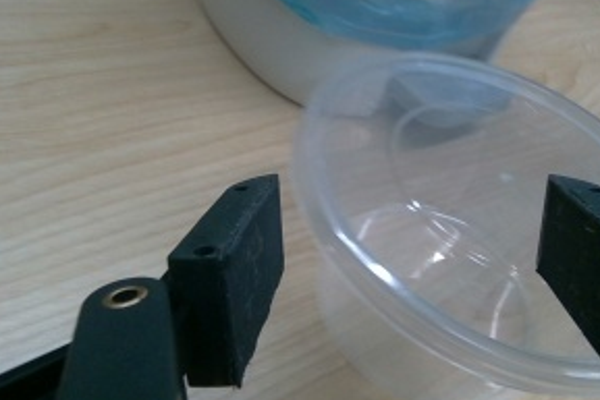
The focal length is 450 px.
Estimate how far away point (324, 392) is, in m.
0.14
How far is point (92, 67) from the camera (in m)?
0.21
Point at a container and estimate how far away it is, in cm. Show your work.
Pixel: (437, 137)
Edge pixels: (377, 384), (560, 97)
Size in the image = √((560 - 377)² + (384 - 97)²) = 340 px
Actual size ≈ 11.9 cm
Depth = focal length · actual size / size in the image = 450 · 11.9 / 340 = 15.8 cm
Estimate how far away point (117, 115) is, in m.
0.19
